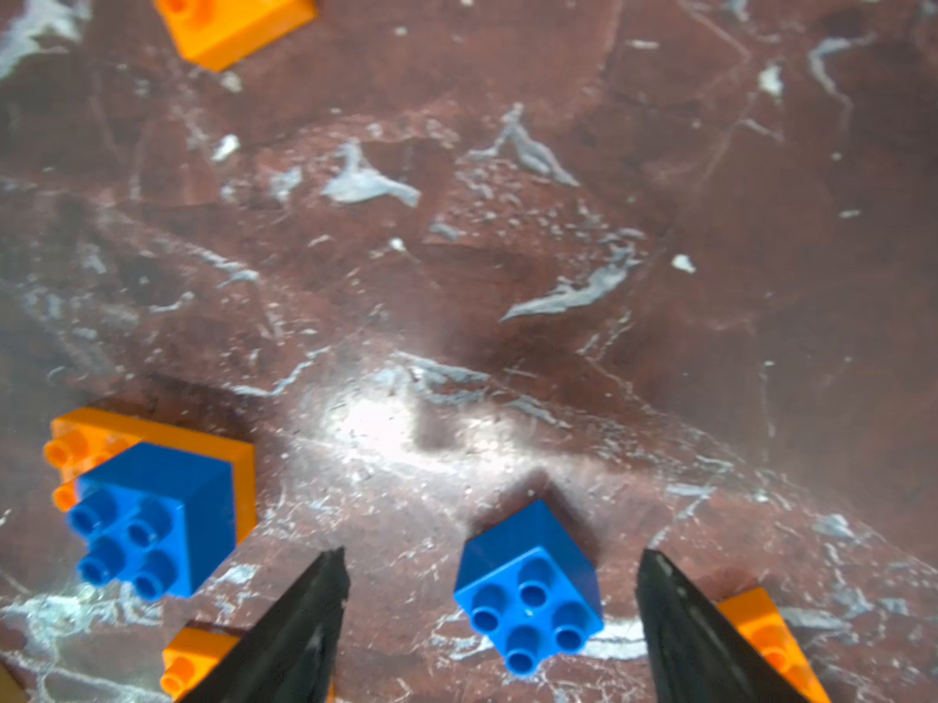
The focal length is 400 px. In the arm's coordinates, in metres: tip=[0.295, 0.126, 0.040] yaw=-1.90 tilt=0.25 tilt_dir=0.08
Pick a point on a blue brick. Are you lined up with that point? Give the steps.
Blue brick: pixel (527, 587)
Spot straight below the gripper: (501, 491)
Gap right in the image ~ 0.008 m
Gap up in the image ~ -0.015 m
Image right, in the arm's axes = (cos(yaw), sin(yaw)) = (cos(-1.90), sin(-1.90)) = (-0.323, -0.946)
Image up, in the arm's axes = (-sin(yaw), cos(yaw)) = (0.946, -0.323)
Move = gap right * image right + gap up * image up = 0.008 * (-0.323, -0.946) + (-0.015) * (0.946, -0.323) = (-0.017, -0.003) m
New position = tip + move = (0.295, 0.126) + (-0.017, -0.003) = (0.278, 0.123) m
Distance to move = sqrt((-0.017)**2 + (-0.003)**2) = 0.017 m
Lined up (within 0.02 m)? 0.017 < 0.02, so yes
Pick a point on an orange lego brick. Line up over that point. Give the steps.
Orange lego brick: pixel (750, 611)
Spot straight below the gripper: (501, 491)
Gap right in the image ~ 0.076 m
Gap up in the image ~ -0.029 m
Image right, in the arm's axes = (cos(yaw), sin(yaw)) = (cos(-1.90), sin(-1.90)) = (-0.323, -0.946)
Image up, in the arm's axes = (-sin(yaw), cos(yaw)) = (0.946, -0.323)
Move = gap right * image right + gap up * image up = 0.076 * (-0.323, -0.946) + (-0.029) * (0.946, -0.323) = (-0.052, -0.063) m
New position = tip + move = (0.295, 0.126) + (-0.052, -0.063) = (0.243, 0.063) m
Distance to move = sqrt((-0.052)**2 + (-0.063)**2) = 0.082 m
Lined up to begin with (within 0.02 m)? 0.082 >= 0.02, so no
